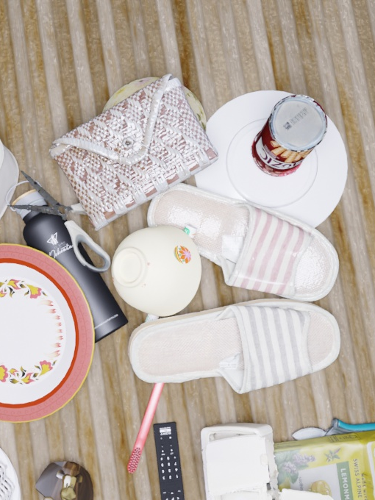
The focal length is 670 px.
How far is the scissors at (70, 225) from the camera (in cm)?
86.4
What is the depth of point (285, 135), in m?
0.807
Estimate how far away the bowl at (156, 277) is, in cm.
84.1
